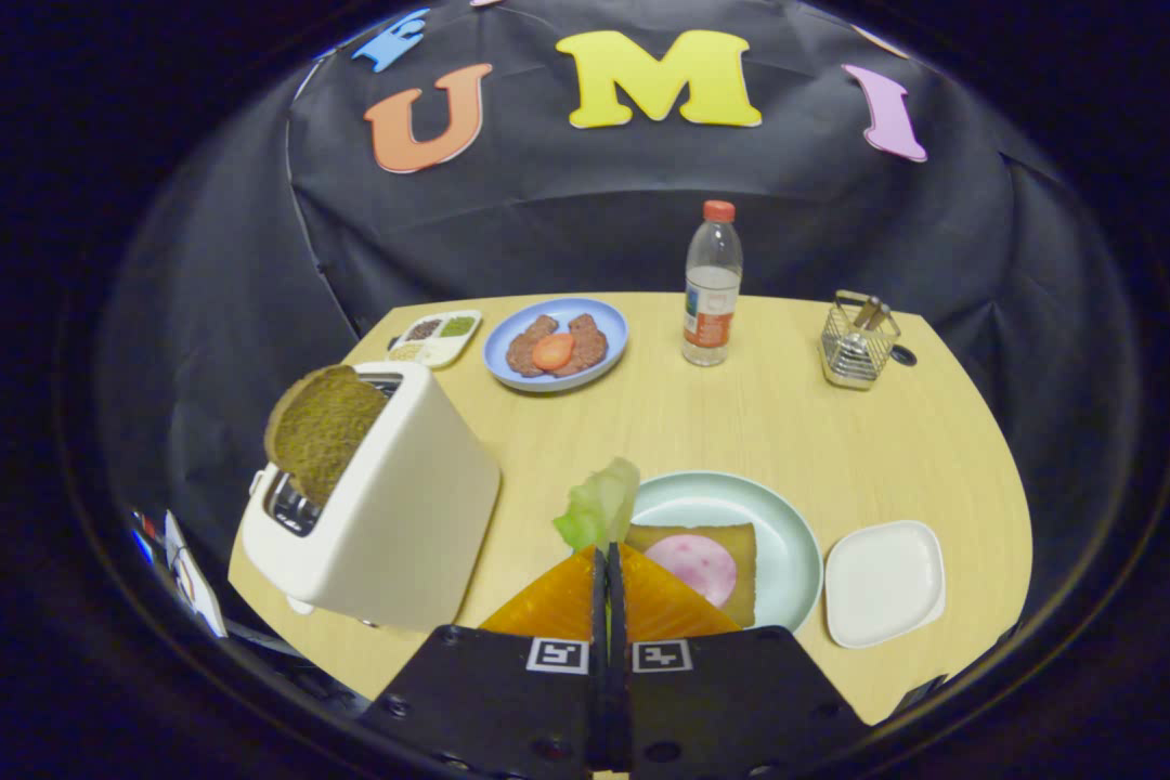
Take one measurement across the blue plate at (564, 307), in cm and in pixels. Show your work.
True span ≈ 21.5 cm
Edge pixels: (486, 365), (628, 325)
Span in the image = √((628 − 486)² + (365 − 325)²) = 148 px
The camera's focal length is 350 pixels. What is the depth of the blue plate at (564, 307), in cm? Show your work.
Depth = focal length × true span ÷ span in the image = 350 × 21.5 ÷ 148 = 50.8 cm
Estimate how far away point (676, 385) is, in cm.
43.3
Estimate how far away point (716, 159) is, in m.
0.474
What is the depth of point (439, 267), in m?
0.678
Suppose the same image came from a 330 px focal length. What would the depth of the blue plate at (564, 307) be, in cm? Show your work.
Depth = focal length × true span ÷ span in the image = 330 × 21.5 ÷ 148 = 47.9 cm
